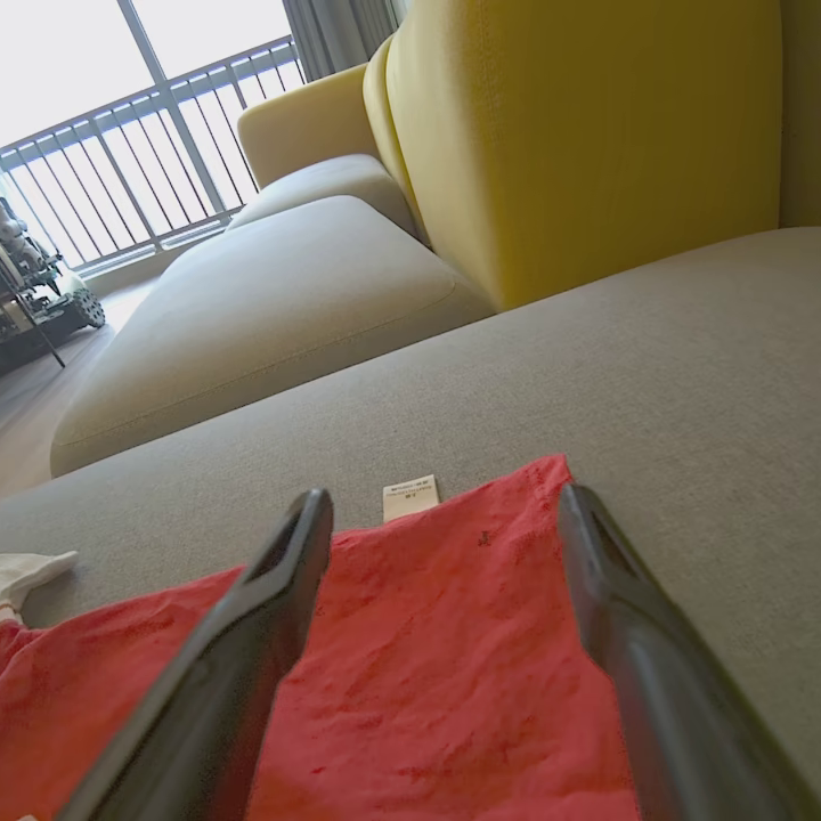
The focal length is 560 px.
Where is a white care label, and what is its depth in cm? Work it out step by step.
Position in the image: (412, 497)
Edges: (383, 505), (437, 490)
Size in the image = √((437 − 383)² + (505 − 490)²) = 56 px
Physical size ≈ 2.7 cm
Depth = focal length × physical size ÷ size in the image = 560 × 2.7 ÷ 56 = 27.0 cm
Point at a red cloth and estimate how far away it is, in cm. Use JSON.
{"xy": [447, 702], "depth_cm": 18.2}
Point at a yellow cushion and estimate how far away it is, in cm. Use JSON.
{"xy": [588, 112], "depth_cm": 53.5}
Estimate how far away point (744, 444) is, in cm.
24.5
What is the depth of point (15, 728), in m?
0.21
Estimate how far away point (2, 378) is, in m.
2.58
